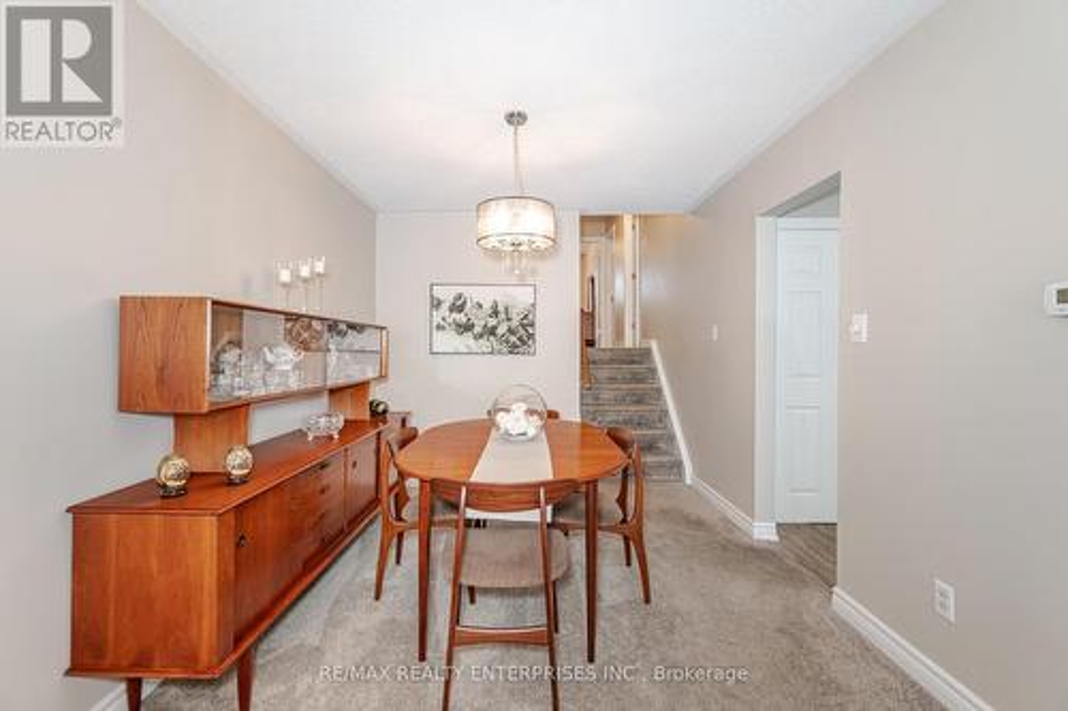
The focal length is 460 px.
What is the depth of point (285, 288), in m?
2.576
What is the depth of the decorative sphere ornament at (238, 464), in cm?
167.4
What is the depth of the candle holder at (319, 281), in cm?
313.3
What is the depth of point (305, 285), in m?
2.836
